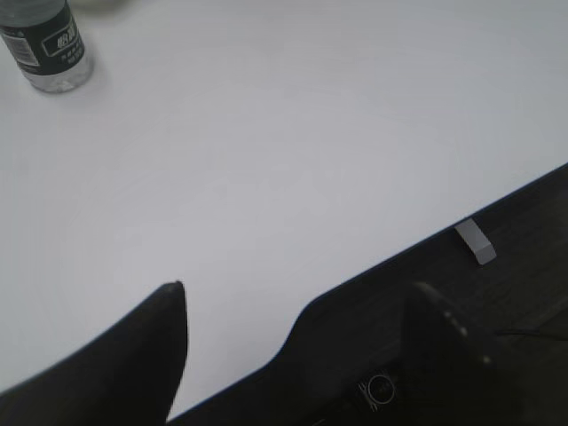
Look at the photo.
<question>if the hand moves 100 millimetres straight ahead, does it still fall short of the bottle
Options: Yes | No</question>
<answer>Yes</answer>
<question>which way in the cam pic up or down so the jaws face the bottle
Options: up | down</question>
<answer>up</answer>
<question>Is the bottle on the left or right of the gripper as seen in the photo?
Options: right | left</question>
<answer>left</answer>
